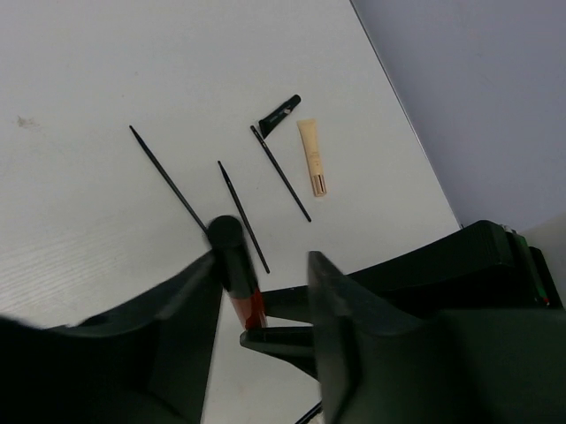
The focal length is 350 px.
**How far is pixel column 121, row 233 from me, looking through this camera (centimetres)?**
37.7 centimetres

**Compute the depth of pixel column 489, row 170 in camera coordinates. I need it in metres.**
0.655 metres

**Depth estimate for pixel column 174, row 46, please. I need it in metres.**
0.470 metres

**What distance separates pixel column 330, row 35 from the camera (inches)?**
25.0 inches

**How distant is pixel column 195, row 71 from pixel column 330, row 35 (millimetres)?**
296 millimetres

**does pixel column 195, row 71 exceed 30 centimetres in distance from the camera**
Yes

